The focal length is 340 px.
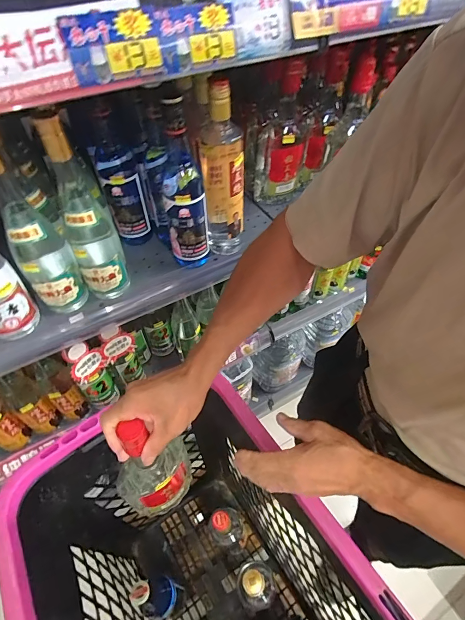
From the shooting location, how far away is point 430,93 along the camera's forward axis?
0.222 metres

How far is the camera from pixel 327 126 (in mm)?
645

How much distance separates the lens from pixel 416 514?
0.319m

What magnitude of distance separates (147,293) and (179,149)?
0.235 meters

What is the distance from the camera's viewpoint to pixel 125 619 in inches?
23.42

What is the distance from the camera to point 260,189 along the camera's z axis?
0.735 metres

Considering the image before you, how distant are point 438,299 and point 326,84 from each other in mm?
519

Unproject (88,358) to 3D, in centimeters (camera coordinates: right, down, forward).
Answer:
(-27.7, 9.4, 65.3)

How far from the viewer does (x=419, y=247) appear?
0.858 ft

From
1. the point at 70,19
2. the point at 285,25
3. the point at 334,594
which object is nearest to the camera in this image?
the point at 70,19

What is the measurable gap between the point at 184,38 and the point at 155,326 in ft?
1.801

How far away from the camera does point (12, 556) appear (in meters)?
0.430

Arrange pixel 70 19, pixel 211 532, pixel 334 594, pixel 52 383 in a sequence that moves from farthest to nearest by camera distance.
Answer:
pixel 211 532
pixel 52 383
pixel 334 594
pixel 70 19

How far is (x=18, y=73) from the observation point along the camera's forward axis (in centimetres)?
29.7

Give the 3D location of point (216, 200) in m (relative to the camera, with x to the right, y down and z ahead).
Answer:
(-0.027, -0.193, 0.602)

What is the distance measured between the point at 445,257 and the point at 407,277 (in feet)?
0.139

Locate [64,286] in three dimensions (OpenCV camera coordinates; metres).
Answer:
(-0.249, -0.035, 0.504)

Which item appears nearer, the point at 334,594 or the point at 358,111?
the point at 334,594

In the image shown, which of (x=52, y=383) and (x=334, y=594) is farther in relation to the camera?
(x=52, y=383)

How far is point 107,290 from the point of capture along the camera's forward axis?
21.43 inches

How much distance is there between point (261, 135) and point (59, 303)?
1.508 ft

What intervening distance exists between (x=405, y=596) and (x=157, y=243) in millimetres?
1214
